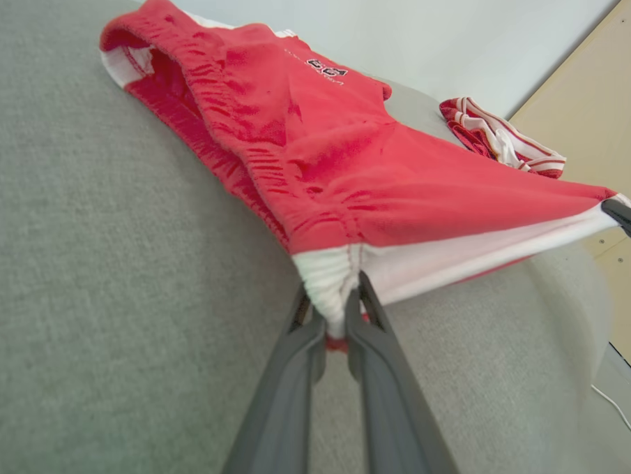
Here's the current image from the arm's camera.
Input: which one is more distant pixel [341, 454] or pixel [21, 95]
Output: pixel [21, 95]
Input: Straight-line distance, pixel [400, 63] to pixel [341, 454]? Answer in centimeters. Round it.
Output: 75 centimeters
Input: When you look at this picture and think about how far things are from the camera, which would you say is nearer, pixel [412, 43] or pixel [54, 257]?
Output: pixel [54, 257]
